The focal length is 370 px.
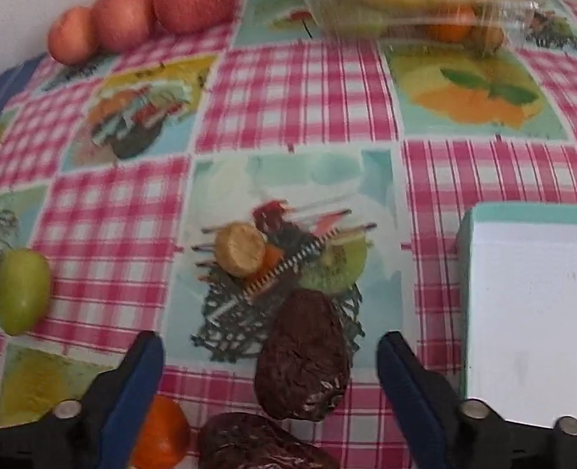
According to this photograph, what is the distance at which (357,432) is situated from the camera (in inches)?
5.27

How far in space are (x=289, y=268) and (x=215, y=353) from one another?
5.3 centimetres

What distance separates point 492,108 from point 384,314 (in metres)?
0.150

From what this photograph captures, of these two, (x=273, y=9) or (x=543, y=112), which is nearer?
(x=543, y=112)

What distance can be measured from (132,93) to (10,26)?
33.9 cm

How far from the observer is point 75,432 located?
6.1 centimetres

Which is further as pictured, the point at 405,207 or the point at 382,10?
the point at 382,10

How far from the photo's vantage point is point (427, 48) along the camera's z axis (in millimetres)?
235

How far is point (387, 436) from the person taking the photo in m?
0.131

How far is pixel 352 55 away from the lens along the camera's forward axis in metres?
0.243

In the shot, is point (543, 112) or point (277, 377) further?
point (543, 112)

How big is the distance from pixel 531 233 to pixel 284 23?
0.262 metres

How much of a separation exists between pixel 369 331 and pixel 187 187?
0.130 m

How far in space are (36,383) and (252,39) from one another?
1.002 feet

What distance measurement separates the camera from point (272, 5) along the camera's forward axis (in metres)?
0.308

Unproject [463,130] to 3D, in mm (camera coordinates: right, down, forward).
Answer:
(102, -61, 189)

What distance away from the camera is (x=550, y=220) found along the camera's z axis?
0.458 ft

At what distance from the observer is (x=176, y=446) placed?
0.122 meters

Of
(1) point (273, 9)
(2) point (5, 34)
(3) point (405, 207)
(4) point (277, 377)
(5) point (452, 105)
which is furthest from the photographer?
(2) point (5, 34)

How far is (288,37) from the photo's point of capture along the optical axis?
27.3 cm

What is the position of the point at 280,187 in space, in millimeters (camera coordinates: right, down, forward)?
(-4, -25, 195)

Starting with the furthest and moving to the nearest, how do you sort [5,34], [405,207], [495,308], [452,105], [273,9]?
1. [5,34]
2. [273,9]
3. [452,105]
4. [405,207]
5. [495,308]

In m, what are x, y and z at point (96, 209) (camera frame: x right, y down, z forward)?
(-0.125, -0.017, 0.213)
